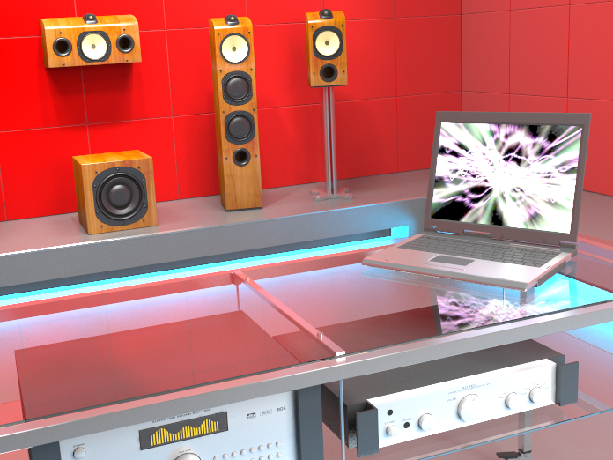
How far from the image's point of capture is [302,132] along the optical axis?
4900mm

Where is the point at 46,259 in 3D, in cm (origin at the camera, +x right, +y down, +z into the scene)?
(-123, 14, 364)

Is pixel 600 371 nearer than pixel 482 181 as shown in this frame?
Yes

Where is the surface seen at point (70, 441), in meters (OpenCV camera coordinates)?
(-0.33, 0.29, 1.08)

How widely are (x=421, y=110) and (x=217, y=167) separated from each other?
1.45m

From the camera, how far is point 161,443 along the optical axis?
1132 millimetres

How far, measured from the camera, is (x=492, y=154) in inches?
67.5

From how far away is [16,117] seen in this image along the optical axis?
419cm

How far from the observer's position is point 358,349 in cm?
119

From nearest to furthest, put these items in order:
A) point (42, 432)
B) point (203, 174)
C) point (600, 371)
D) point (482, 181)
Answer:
1. point (42, 432)
2. point (600, 371)
3. point (482, 181)
4. point (203, 174)

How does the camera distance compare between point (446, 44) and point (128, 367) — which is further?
point (446, 44)

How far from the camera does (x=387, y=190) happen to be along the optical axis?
465 cm

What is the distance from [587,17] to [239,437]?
3.70 meters

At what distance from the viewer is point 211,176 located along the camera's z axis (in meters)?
4.72

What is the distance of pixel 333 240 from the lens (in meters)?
4.47

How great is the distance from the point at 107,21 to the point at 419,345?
3.36 m

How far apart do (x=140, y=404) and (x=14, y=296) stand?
9.68ft

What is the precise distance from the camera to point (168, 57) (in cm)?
446

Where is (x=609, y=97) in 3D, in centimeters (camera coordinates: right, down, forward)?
(157, -69, 414)

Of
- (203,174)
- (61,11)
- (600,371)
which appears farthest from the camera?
(203,174)

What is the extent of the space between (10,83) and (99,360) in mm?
3378

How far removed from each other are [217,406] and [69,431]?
206mm

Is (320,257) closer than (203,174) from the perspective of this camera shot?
Yes
